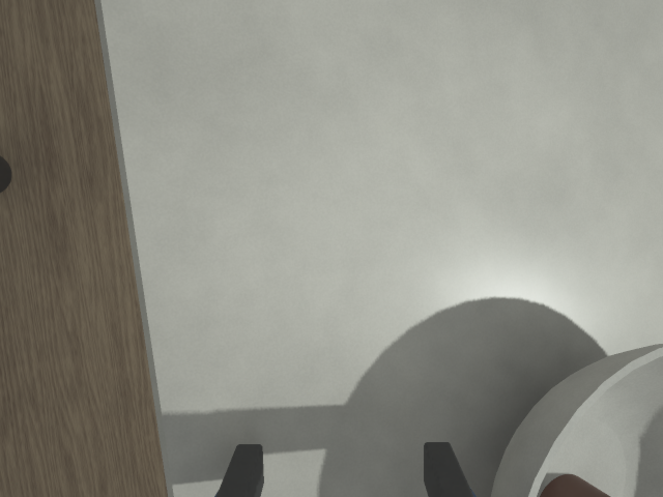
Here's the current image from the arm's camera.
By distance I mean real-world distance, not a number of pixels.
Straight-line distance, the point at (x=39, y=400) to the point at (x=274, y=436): 100.5 centimetres.
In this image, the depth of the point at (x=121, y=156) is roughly 13.9 centimetres.
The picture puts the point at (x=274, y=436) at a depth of 15.7 centimetres.
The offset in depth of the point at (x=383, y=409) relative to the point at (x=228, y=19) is 2.2 centimetres.
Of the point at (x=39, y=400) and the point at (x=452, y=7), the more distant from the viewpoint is the point at (x=39, y=400).
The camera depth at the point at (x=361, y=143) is 16.3 centimetres.
